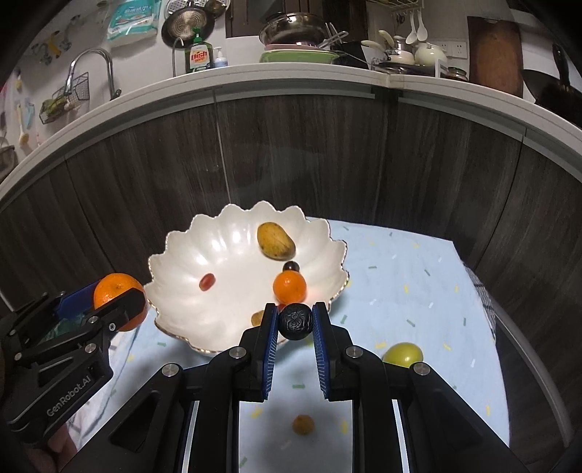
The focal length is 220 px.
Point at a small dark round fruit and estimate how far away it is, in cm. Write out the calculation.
Position in the image: (295, 317)
Opposite edges: (295, 302), (295, 340)
Span in the image = 340 - 302 = 38 px
Real span ≈ 2.0 cm
Distance from the camera = focal length × real span / span in the image = 220 × 2.0 / 38 = 11.6 cm
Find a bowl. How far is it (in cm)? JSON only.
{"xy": [221, 245], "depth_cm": 38.6}
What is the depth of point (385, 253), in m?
0.385
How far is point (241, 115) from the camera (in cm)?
40.5
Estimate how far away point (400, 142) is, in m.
0.493
